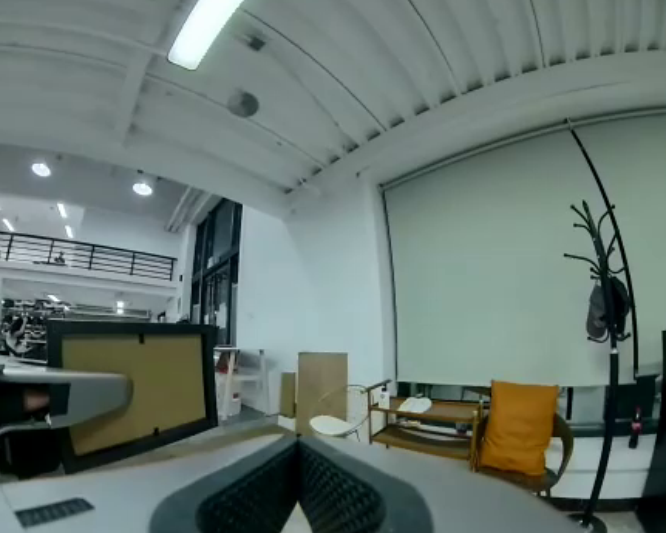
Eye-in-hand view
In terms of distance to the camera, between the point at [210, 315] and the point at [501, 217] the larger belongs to the point at [210, 315].
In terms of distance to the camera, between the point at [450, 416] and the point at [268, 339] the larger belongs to the point at [268, 339].
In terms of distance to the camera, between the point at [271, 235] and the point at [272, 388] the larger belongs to the point at [271, 235].
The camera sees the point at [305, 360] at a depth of 2.29 meters.
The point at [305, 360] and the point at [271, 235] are 1.86 meters apart.
